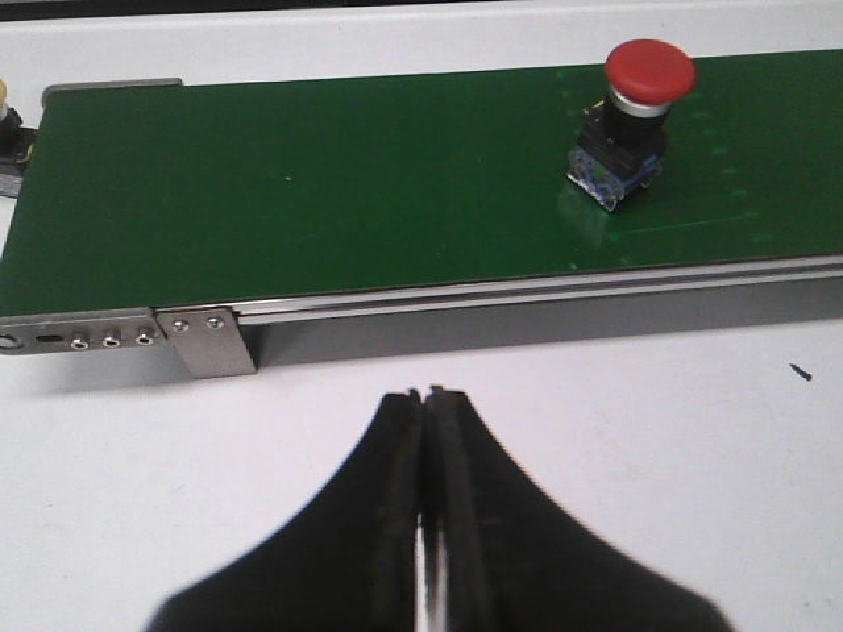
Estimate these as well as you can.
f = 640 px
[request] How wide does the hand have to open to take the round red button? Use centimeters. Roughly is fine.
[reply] 4 centimeters
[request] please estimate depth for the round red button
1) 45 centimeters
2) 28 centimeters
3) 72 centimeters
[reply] 2
